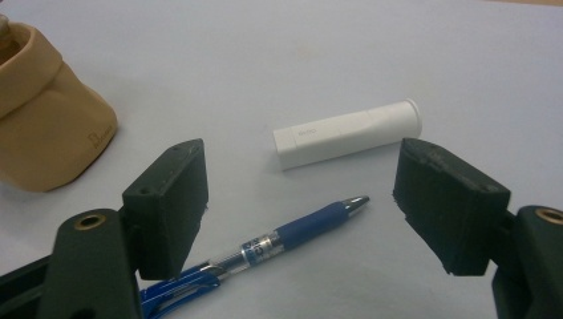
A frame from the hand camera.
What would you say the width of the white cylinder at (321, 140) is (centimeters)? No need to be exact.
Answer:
2 cm
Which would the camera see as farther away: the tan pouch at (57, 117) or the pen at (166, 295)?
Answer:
the tan pouch
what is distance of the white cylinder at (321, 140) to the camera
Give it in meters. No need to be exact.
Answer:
0.17 m
